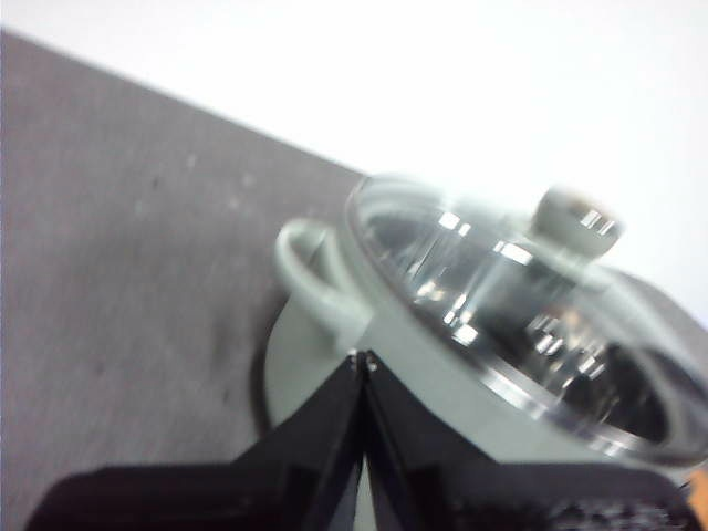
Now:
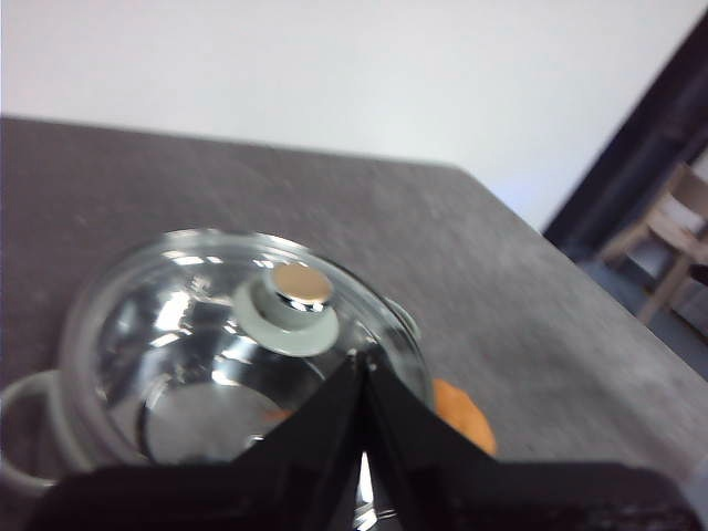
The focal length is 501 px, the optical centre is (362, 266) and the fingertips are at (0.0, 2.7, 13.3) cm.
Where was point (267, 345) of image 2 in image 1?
[541, 260]
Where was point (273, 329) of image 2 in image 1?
[554, 246]
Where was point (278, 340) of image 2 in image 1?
[555, 255]
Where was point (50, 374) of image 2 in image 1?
[327, 228]
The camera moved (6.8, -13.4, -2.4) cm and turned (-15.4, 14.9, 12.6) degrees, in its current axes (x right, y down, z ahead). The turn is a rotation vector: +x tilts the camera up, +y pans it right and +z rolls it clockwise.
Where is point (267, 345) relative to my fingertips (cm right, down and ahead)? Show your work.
In image 1: (541, 260)
Lens distortion: small
With the camera's turn undone = (541, 260) rotated by (15.4, -14.9, -12.6) degrees = (389, 101)
Shift in y = 101 - 345 = -244 px
Pixels from centre = 101 - 266 = -165 px
Depth = (focal length * move down - pixels from centre * move ahead) / shift = (501 * (-13.4) - (-165) * (-2.4)) / (-244) = (-6713.4 - 396) / (-244) = -7109.4 / (-244) = 29.1 cm
Right of the camera = (x - centre x) * depth / focal length = (267 - 362) * 29.1 / 501 = -5.5 cm
Down from the camera = (y - centre y) * depth / focal length = (345 - 266) * 29.1 / 501 = 4.6 cm
Offset = (right, down, depth) - fingertips = (-5.5, 4.6, 29.1) - (0.0, 2.7, 13.3) = (-5.5, 1.9, 15.8) cm
Is that point where the fingertips would close? no
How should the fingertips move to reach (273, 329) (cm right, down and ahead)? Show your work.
In image 1: (554, 246)
Lens distortion: small
With the camera's turn undone = (554, 246) rotated by (15.4, -14.9, -12.6) degrees = (398, 84)
Shift in y = 84 - 329 = -245 px
Pixels from centre = 84 - 266 = -182 px
Depth = (focal length * move down - pixels from centre * move ahead) / shift = (501 * (-13.4) - (-182) * (-2.4)) / (-245) = (-6713.4 - 436.8) / (-245) = -7150.2 / (-245) = 29.2 cm
Right of the camera = (x - centre x) * depth / focal length = (273 - 362) * 29.2 / 501 = -5.2 cm
Down from the camera = (y - centre y) * depth / focal length = (329 - 266) * 29.2 / 501 = 3.7 cm
Offset = (right, down, depth) - fingertips = (-5.2, 3.7, 29.2) - (0.0, 2.7, 13.3) = (-5.2, 1.0, 15.9) cm
Is that point where the fingertips would close? no
